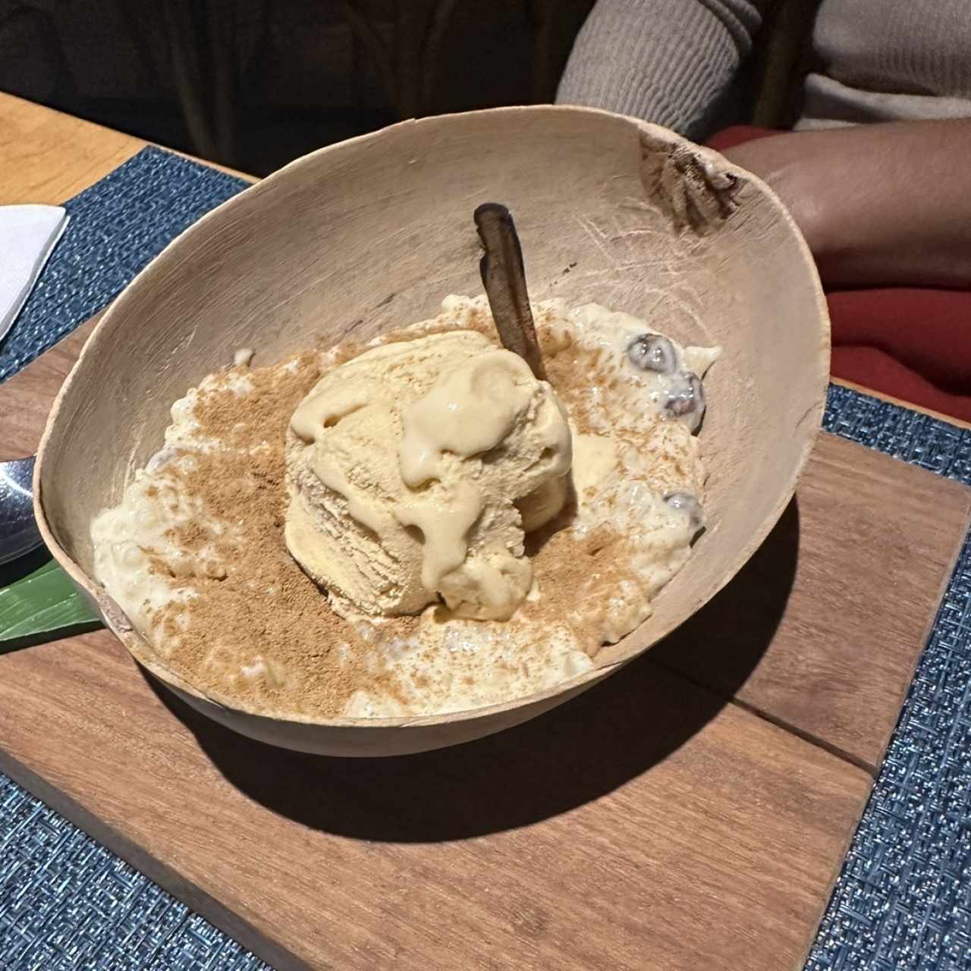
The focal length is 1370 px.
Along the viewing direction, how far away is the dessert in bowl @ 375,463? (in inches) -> Somewhere near 10.7 inches.
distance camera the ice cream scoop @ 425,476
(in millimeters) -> 266 millimeters or so.
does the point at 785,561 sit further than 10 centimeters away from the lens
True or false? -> true
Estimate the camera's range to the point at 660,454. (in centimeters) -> Approximately 29.1 centimeters.
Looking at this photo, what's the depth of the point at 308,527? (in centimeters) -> Around 28.5 centimeters.
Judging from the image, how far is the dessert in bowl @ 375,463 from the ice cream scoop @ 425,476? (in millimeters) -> Close to 12 millimeters.
